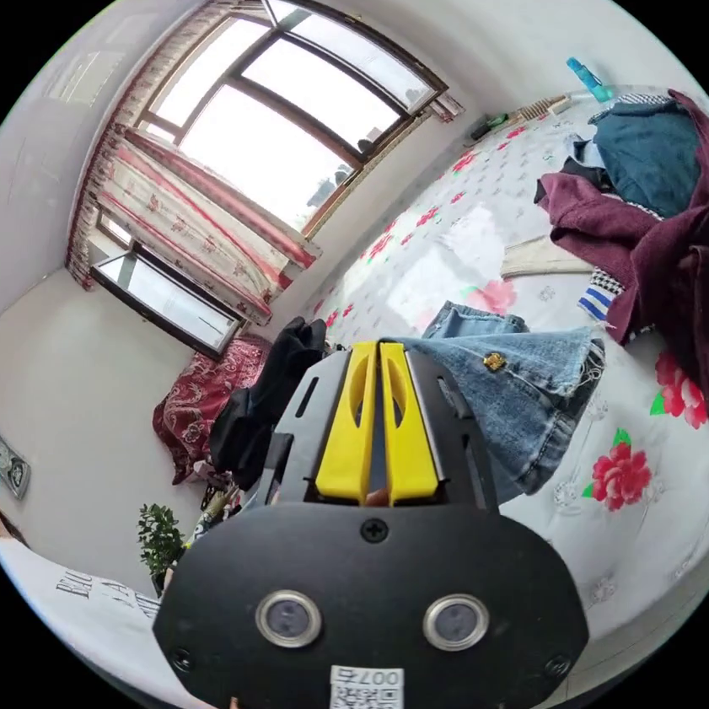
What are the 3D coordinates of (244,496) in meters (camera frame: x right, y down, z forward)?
(-0.548, 0.697, 0.973)

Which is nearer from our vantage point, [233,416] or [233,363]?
[233,416]

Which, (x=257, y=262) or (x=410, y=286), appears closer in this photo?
(x=410, y=286)

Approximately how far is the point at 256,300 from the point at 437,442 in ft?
6.593

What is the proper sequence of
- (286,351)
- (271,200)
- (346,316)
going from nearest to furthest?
(286,351), (346,316), (271,200)

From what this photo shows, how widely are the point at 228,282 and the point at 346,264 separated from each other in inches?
38.31

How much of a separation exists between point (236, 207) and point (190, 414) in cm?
148.2

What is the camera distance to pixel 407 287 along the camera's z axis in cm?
78.8

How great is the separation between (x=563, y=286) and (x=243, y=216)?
1.856m

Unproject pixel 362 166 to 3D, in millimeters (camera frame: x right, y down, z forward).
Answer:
(39, -1401, 1429)

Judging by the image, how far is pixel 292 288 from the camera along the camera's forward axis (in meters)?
1.867

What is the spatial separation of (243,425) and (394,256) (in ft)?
3.257

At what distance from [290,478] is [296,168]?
207.5 cm

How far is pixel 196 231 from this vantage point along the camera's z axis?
58.46 inches

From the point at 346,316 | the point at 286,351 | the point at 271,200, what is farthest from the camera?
the point at 271,200

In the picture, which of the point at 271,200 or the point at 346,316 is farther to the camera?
the point at 271,200

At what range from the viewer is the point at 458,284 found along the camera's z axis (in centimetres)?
56.8

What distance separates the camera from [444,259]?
0.683 metres

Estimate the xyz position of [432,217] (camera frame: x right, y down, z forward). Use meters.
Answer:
(0.353, -0.628, 0.940)

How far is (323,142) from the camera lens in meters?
1.326

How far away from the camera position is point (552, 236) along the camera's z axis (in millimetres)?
341

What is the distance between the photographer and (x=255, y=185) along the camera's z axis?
4.882 ft

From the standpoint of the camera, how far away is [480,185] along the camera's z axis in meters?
0.730
